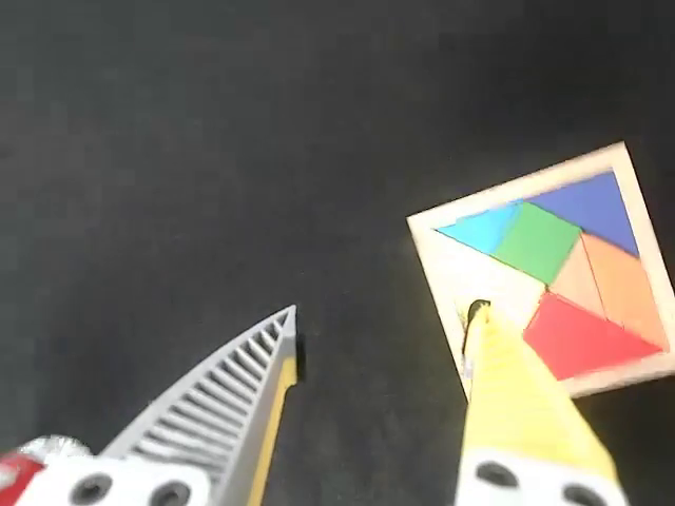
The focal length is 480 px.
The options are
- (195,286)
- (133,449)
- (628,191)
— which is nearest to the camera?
(133,449)

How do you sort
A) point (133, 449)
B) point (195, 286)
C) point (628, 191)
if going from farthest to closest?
point (195, 286) > point (628, 191) > point (133, 449)

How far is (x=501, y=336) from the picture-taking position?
0.378 ft

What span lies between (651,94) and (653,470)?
210 millimetres

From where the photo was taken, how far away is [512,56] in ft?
0.886

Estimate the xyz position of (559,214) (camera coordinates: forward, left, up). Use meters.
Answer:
(0.268, -0.130, 0.018)

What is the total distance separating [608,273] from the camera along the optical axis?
26.6 cm

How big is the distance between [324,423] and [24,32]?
325mm

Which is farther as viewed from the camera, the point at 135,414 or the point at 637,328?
the point at 135,414

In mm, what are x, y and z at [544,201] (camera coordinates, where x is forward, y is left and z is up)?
(269, -122, 25)

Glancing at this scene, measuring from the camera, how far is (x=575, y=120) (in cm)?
26.7

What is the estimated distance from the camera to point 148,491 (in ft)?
0.230

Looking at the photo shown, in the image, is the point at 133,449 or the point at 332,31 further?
the point at 332,31

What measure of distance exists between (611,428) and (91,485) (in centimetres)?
28.9

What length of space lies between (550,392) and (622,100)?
233mm

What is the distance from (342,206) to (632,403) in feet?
0.654

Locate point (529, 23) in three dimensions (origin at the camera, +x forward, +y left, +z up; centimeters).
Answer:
(26.7, -11.3, 12.4)

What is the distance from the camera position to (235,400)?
0.094 metres

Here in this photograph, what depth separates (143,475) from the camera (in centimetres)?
7.2

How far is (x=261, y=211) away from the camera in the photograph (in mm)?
301

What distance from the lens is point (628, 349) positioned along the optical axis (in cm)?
26.5

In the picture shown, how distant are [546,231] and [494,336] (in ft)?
0.585

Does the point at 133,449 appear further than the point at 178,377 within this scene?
No
